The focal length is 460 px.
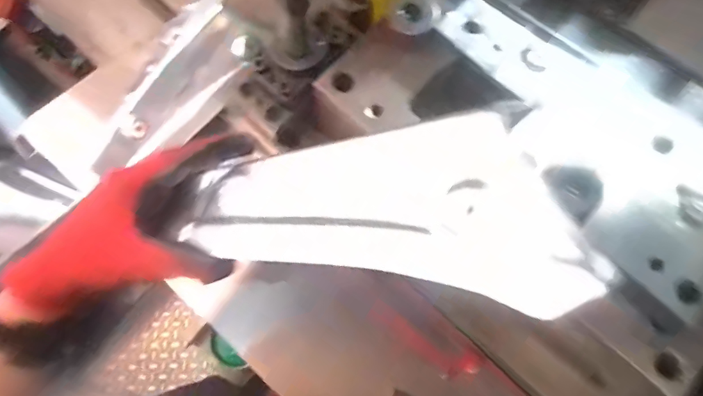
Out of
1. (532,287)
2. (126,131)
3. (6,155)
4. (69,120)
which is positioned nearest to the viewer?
(532,287)

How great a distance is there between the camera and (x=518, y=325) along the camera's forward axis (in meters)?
0.498

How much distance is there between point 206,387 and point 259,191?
0.522m

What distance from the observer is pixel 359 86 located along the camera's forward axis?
0.429m

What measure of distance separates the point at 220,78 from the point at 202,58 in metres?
0.033

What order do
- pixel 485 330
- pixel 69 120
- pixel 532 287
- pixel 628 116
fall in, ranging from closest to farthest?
1. pixel 532 287
2. pixel 628 116
3. pixel 485 330
4. pixel 69 120

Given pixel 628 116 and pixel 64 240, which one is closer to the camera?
pixel 64 240

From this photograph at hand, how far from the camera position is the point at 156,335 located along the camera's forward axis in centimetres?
78.7

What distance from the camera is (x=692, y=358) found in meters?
0.377

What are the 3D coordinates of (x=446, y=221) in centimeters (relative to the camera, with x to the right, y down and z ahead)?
(5.1, 1.3, 24.9)

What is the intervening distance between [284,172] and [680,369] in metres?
0.353

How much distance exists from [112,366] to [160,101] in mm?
458

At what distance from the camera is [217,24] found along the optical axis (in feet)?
2.001

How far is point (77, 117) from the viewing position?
2.305 ft

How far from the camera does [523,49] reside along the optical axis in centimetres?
44.5

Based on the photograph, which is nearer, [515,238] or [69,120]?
[515,238]

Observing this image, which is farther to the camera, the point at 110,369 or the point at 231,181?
the point at 110,369

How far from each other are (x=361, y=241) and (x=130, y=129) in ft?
1.487

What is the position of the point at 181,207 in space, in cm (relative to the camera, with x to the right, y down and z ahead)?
(-12.6, 0.7, 34.3)

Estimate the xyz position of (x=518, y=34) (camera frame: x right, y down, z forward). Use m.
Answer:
(0.162, -0.158, 0.452)

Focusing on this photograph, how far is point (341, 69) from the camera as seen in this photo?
42.8 centimetres

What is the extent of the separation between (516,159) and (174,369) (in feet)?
2.406

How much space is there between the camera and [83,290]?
0.327m
